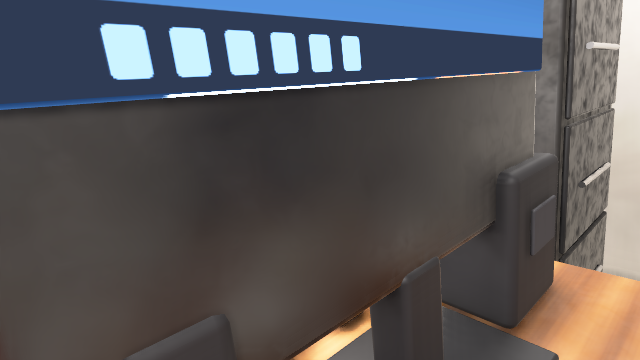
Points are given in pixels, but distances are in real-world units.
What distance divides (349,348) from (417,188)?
11.05 inches

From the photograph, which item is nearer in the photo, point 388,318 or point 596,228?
point 388,318

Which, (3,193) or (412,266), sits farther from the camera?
(412,266)

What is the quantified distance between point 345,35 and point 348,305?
0.22 m

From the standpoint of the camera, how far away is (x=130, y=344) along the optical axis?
0.19m

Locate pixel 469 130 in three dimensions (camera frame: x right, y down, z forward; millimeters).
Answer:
(177, -59, 403)

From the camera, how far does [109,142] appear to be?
17.1 centimetres

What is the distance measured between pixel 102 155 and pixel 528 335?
57.4cm

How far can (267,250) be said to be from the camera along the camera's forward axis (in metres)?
0.24

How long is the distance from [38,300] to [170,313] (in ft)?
0.21

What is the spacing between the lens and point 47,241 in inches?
6.26

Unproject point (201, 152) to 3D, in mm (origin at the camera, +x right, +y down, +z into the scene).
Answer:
(-70, -16, 201)

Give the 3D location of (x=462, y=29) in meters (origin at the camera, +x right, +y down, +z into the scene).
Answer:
(0.145, -0.153, 0.347)

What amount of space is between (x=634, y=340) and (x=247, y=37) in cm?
61.6

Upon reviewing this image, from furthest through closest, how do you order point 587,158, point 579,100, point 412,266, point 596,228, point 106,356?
1. point 596,228
2. point 587,158
3. point 579,100
4. point 412,266
5. point 106,356

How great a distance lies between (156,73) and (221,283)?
0.13 m

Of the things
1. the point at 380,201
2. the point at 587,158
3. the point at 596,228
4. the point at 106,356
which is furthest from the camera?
the point at 596,228

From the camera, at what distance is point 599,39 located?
3.874 ft

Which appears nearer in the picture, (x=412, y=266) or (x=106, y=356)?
(x=106, y=356)

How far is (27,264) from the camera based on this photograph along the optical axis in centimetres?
15.5

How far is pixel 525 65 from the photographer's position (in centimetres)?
45.7

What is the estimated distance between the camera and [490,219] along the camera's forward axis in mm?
464

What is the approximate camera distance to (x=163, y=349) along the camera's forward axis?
0.640 ft
